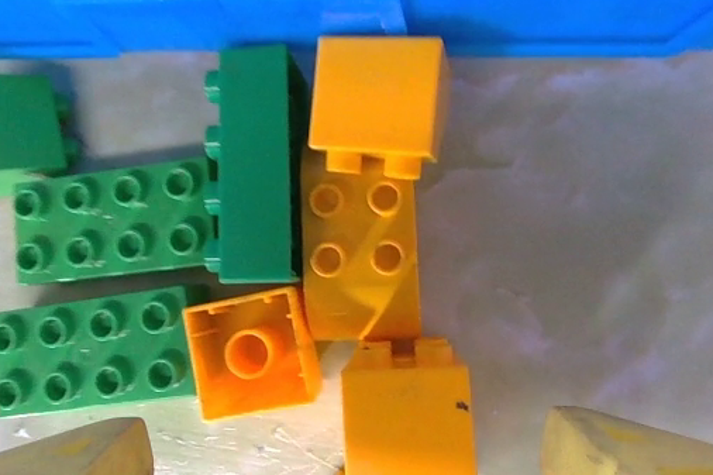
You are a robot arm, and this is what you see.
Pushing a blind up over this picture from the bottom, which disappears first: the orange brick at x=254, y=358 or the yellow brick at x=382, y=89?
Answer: the orange brick
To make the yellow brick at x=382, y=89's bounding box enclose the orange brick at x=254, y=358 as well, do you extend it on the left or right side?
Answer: left
